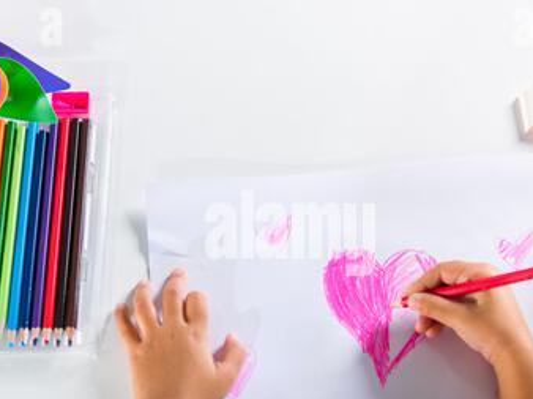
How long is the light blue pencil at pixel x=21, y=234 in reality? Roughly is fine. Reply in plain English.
I'd guess 7 inches.
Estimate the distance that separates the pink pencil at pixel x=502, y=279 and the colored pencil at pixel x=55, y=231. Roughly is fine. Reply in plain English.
~14 inches
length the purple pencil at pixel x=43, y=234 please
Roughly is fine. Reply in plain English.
around 7 inches
